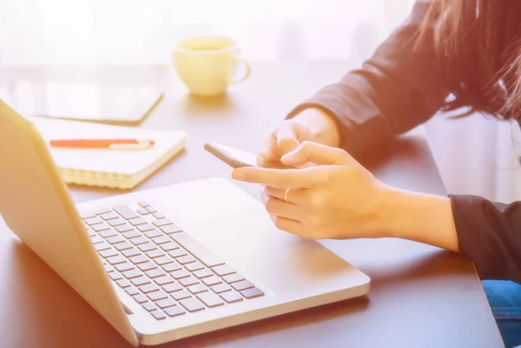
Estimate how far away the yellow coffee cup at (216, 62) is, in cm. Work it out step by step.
Edges: (174, 66), (250, 66)
Physical size parallel to the image plane ≈ 11.3 cm
Size in the image = 250 - 174 = 76 px
Focal length ≈ 1490 px
Distance = focal length × physical size / size in the image = 1490 × 11.3 / 76 = 221.5 cm
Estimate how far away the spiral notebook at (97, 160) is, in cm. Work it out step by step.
Edges: (26, 118), (186, 134)
Physical size parallel to the image plane ≈ 21.2 cm
Size in the image = √((186 - 26)² + (134 - 118)²) = 161 px
Distance = focal length × physical size / size in the image = 1490 × 21.2 / 161 = 196.2 cm
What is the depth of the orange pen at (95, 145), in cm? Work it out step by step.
Edges: (49, 144), (153, 144)
Physical size parallel to the image plane ≈ 14.0 cm
Size in the image = 153 - 49 = 104 px
Distance = focal length × physical size / size in the image = 1490 × 14.0 / 104 = 200.6 cm
